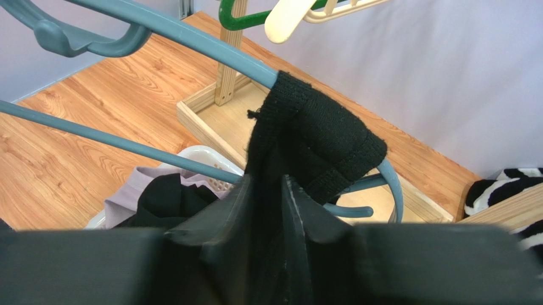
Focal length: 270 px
Relative to the camera, pixel (284,48) is deeper than pixel (429,15) by 24 cm.
Measured from the camera, pixel (304,149) is 12 cm away.
The distance from the camera to pixel (269,226) comes out to 15 cm.
From the camera, pixel (258,30) is more distant than pixel (502,92) by 24 cm.
Pixel (365,96) is at a depth of 73 cm.
Pixel (258,30) and pixel (502,92) are 61 cm apart.
